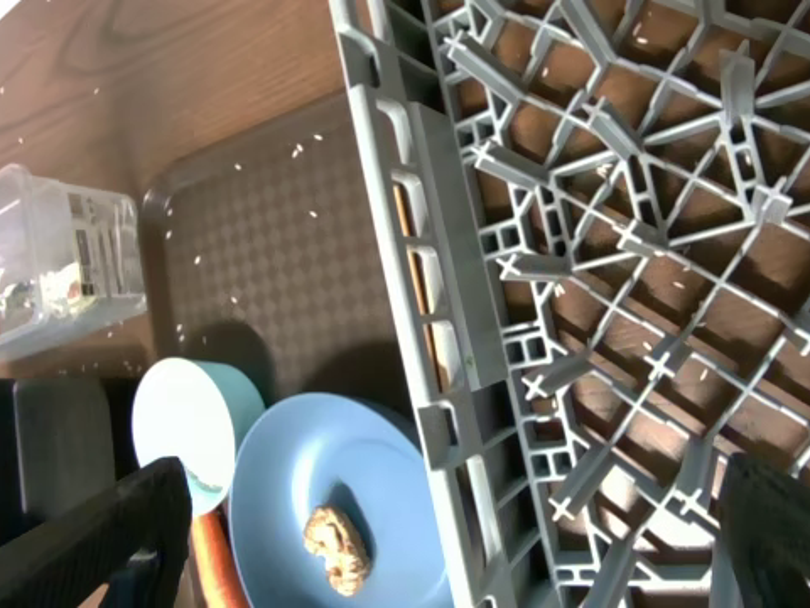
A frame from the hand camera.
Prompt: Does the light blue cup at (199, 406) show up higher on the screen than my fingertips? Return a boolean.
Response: True.

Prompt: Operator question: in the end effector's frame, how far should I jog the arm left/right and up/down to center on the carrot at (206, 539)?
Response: The in-plane displacement from the gripper axis to the carrot at (206, 539) amounts to 21 centimetres to the left and 30 centimetres down.

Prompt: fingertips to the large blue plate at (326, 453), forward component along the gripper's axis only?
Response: Moving straight along its axis, the tool tip reaches the level of the large blue plate after 24 centimetres.

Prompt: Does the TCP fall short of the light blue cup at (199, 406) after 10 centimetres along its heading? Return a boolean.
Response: True

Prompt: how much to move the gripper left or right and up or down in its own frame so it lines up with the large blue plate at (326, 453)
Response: The sideways and vertical offset from the gripper's axis to the large blue plate at (326, 453) is 10 centimetres to the left and 19 centimetres down.

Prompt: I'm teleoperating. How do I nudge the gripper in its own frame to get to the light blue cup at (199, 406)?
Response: The hand-frame displacement from the fingertips to the light blue cup at (199, 406) is 21 centimetres to the left, 18 centimetres down and 29 centimetres forward.

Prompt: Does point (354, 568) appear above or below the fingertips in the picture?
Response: In the picture, point (354, 568) is below the fingertips.

